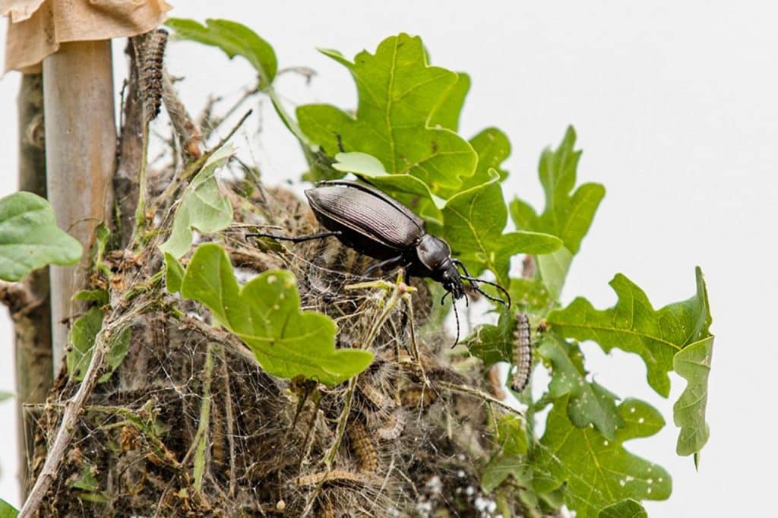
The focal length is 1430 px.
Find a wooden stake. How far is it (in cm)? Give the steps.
Location: (33, 282)
Opposite edges: (24, 494), (33, 74)
Size in the image = sqrt((33 - 24)^2 + (494 - 74)^2) = 420 px
True size: about 9.1 cm
Distance from the camera = focal length * true size / size in the image = 1430 * 9.1 / 420 = 31.0 cm
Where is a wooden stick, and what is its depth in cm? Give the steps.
Location: (77, 159)
Opposite edges: (57, 367), (85, 42)
Size in the image = sqrt((85 - 57)^2 + (367 - 42)^2) = 326 px
True size: about 6.7 cm
Distance from the camera = focal length * true size / size in the image = 1430 * 6.7 / 326 = 29.4 cm
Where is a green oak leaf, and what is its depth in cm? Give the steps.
Location: (270, 320)
Opposite edges: (189, 262), (351, 376)
Size in the image = sqrt((351 - 189)^2 + (376 - 262)^2) = 198 px
True size: about 3.2 cm
Distance from the camera = focal length * true size / size in the image = 1430 * 3.2 / 198 = 23.1 cm
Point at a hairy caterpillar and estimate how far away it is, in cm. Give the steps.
Location: (153, 71)
Opposite edges: (149, 121), (156, 30)
Size in the image = sqrt((156 - 149)^2 + (121 - 30)^2) = 91 px
True size: about 1.8 cm
Distance from the camera = focal length * true size / size in the image = 1430 * 1.8 / 91 = 28.3 cm
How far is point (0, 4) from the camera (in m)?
0.277
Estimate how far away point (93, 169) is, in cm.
29.2
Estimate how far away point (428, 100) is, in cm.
28.8
